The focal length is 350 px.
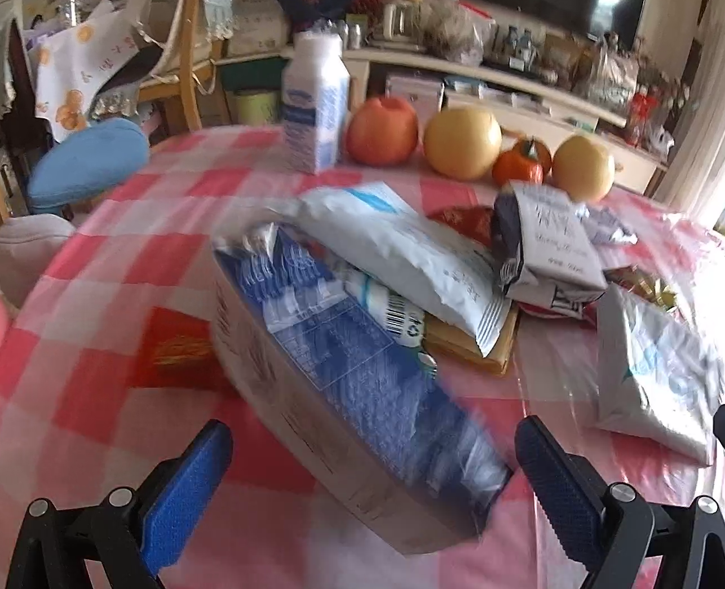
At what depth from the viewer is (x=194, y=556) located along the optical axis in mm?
104

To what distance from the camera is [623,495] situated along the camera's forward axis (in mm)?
54

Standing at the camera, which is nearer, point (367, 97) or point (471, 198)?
point (471, 198)

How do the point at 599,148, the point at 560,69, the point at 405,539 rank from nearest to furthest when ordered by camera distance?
the point at 405,539
the point at 599,148
the point at 560,69

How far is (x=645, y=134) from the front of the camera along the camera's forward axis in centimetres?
106.0

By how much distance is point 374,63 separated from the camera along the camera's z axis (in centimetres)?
112.0

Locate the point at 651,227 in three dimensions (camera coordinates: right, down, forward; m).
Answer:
(0.383, -0.100, 0.338)

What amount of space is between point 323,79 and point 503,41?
1.435 metres

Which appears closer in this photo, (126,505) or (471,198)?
(126,505)

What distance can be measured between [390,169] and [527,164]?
0.454 feet

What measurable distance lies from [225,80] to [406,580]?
164.4cm

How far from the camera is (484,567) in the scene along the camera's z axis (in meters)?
0.109

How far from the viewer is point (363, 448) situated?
87 millimetres

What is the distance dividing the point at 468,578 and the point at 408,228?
0.596 ft

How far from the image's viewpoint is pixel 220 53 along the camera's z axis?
1144 millimetres

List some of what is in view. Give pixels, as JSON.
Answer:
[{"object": "blurred blue-and-white carton", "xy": [352, 397]}]

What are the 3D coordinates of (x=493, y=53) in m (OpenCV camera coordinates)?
(0.509, -0.991, 1.079)

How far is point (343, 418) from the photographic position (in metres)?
0.090
